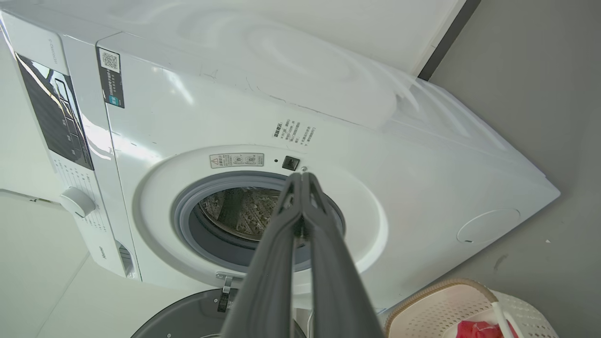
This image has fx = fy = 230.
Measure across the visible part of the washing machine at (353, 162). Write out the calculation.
Actual span ~ 80.7 cm
Edge pixels: (43, 136), (546, 179)
Span in the image = sqrt((546 - 43)**2 + (179 - 136)**2) = 505 px
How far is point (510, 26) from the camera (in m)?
0.570
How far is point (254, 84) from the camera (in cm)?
27.7
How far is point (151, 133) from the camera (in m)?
0.297
